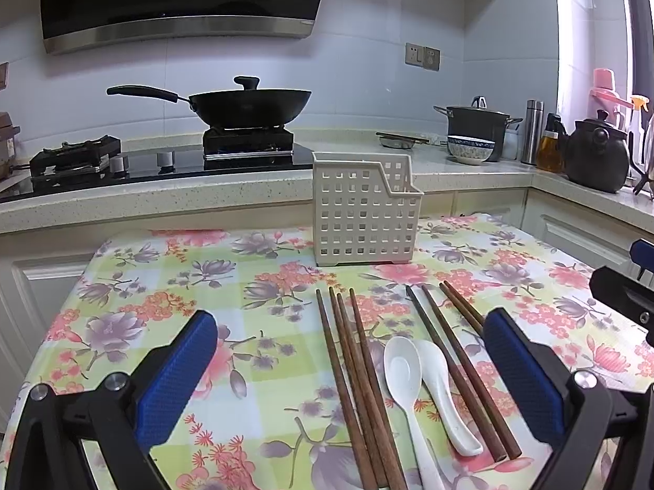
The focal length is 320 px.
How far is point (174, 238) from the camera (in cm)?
49.3
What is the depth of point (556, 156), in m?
0.854
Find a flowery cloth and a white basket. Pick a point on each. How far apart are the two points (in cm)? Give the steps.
Flowery cloth: pixel (257, 459), depth ≈ 16.9 cm
White basket: pixel (368, 203), depth ≈ 42.1 cm
Offset across the image ≈ 20.6 cm
Depth offset = 42.1 − 16.9 = 25.2 cm
Total distance = √(offset across the image² + depth offset²) = √(20.6² + 25.2²) = 32.5 cm
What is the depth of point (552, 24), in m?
0.816
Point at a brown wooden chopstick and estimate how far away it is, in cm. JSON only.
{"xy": [501, 427], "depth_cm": 19.5}
